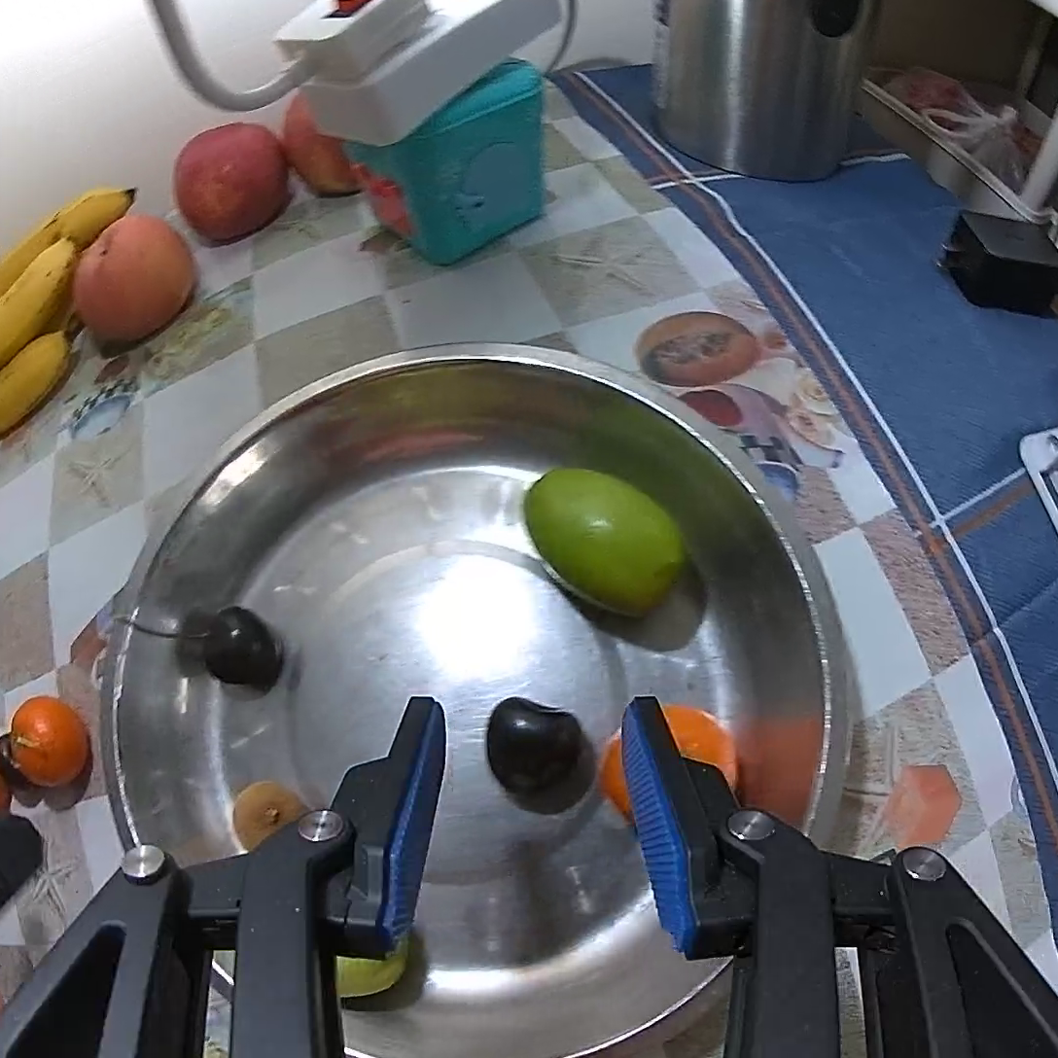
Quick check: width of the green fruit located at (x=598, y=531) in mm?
To fit around the green fruit located at (x=598, y=531), the fingers should spread 36 millimeters.
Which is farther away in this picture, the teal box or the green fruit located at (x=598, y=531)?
Between the teal box and the green fruit located at (x=598, y=531), the object deeper in the scene is the teal box.
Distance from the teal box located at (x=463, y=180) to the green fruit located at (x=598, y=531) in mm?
From the green fruit located at (x=598, y=531) to the teal box located at (x=463, y=180) it is 171 millimeters.
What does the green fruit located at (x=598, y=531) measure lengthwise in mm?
The longest visible dimension of the green fruit located at (x=598, y=531) is 54 millimeters.
